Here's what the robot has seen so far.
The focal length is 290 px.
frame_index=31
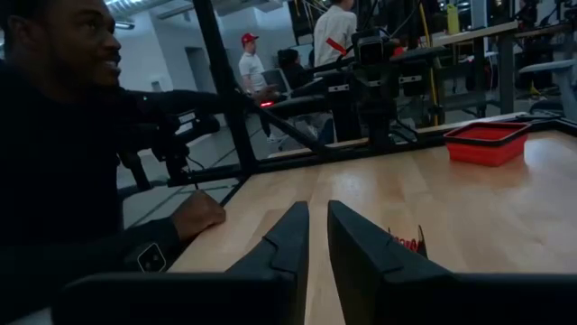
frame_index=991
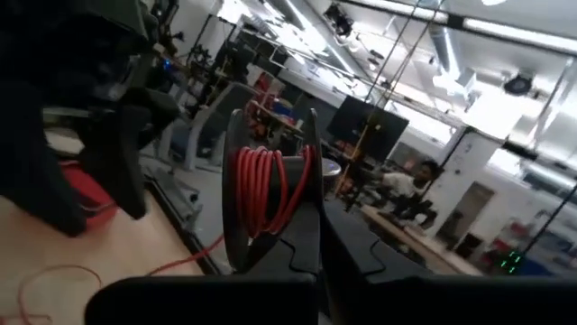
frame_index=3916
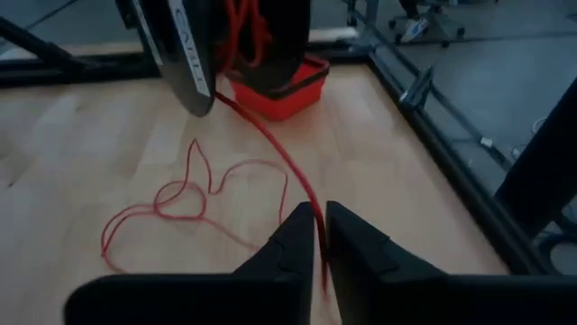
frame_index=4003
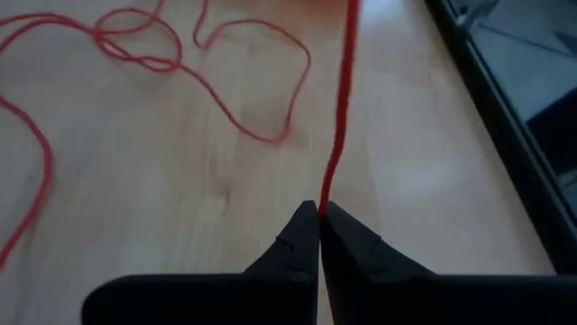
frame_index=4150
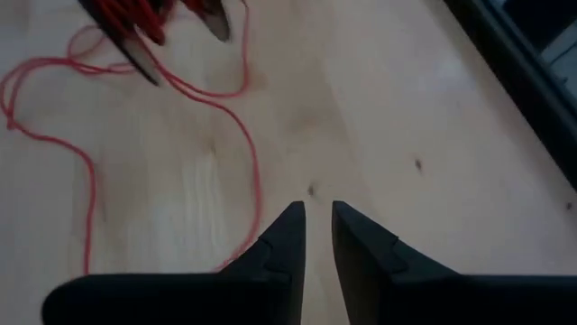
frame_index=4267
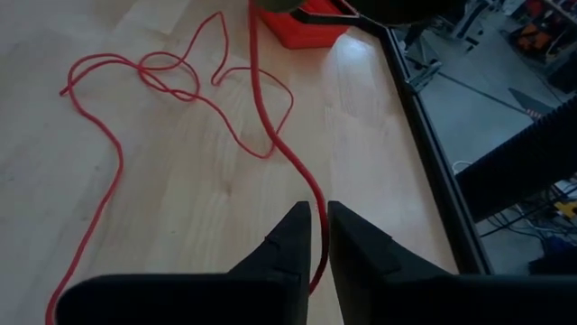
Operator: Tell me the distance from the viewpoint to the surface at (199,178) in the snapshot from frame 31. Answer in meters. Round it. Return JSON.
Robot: {"result_m": 0.88}
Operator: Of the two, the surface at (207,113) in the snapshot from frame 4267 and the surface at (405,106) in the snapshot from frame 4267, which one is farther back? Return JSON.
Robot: {"result": "surface at (405,106) in the snapshot from frame 4267"}
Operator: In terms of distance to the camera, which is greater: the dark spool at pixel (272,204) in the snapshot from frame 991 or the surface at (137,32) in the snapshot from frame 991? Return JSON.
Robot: {"result": "surface at (137,32) in the snapshot from frame 991"}
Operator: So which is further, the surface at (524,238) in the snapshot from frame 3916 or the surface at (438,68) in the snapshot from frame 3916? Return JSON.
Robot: {"result": "surface at (438,68) in the snapshot from frame 3916"}
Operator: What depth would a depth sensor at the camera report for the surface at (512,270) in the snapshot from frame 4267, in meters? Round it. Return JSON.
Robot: {"result_m": 1.51}
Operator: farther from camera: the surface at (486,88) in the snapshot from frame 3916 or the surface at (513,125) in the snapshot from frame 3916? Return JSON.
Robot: {"result": "surface at (486,88) in the snapshot from frame 3916"}
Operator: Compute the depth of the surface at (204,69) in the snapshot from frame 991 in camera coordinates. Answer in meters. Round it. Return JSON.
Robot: {"result_m": 3.66}
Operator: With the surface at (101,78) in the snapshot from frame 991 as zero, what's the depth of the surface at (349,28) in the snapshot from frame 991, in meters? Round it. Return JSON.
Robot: {"result_m": 4.52}
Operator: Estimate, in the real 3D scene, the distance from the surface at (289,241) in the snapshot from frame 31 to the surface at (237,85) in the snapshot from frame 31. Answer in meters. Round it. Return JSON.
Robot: {"result_m": 0.74}
